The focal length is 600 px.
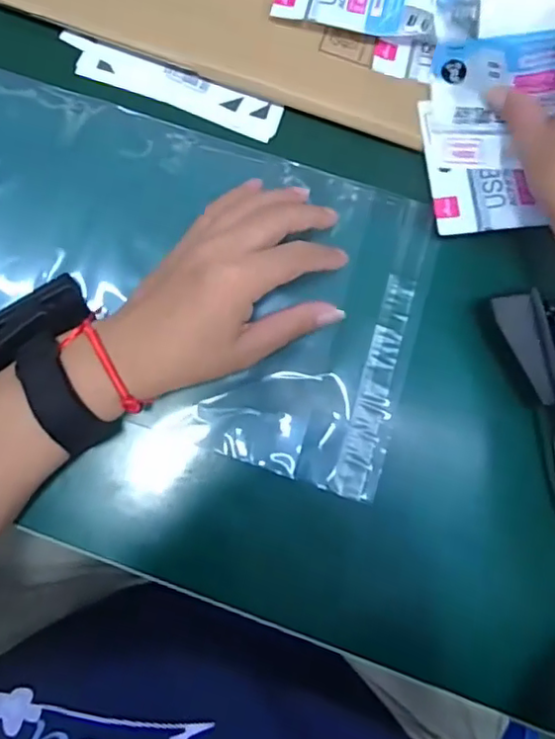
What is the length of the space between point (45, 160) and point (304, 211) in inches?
7.31

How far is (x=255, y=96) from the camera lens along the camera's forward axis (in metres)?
0.401

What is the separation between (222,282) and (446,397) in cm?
17.6

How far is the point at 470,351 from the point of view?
403 mm

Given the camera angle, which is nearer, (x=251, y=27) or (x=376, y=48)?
(x=376, y=48)

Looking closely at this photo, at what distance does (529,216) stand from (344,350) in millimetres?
143

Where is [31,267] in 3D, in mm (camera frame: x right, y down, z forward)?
(-163, -68, 377)

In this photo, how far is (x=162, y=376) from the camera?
324mm

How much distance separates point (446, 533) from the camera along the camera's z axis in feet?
1.307

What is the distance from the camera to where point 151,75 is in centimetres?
39.3

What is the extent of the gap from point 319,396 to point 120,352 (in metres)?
0.134

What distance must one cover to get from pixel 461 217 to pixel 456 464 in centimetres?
15.7

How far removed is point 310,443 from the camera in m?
0.388

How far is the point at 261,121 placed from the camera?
399 millimetres

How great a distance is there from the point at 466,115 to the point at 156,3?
32.2 cm

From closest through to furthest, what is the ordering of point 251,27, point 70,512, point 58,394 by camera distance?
point 58,394, point 70,512, point 251,27

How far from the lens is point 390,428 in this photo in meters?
0.390

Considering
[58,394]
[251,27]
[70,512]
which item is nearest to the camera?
[58,394]

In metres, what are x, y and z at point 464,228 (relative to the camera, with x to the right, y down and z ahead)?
(0.119, -0.093, 0.388)

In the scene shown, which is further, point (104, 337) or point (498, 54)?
point (498, 54)

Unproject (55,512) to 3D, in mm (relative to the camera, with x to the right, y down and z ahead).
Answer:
(-133, 82, 365)

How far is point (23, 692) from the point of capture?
0.263 m

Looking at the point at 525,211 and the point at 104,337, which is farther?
the point at 525,211
